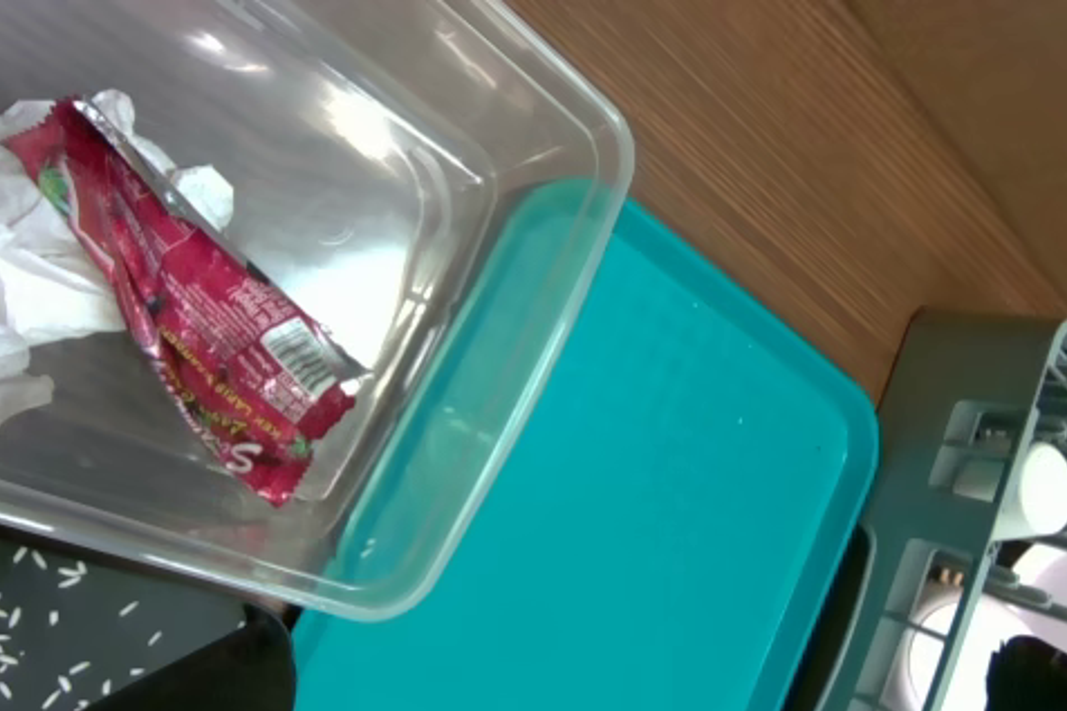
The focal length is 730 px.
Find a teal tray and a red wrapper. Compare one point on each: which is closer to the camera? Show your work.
Teal tray: pixel (574, 682), depth: about 38.6 cm
Red wrapper: pixel (245, 357), depth: about 26.1 cm
Comparison: 26.1 < 38.6
Closer to the camera: red wrapper
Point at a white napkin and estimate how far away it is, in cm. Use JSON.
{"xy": [16, 288], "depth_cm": 21.7}
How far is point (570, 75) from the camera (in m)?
0.237
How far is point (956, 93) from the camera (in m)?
0.488
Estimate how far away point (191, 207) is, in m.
0.226
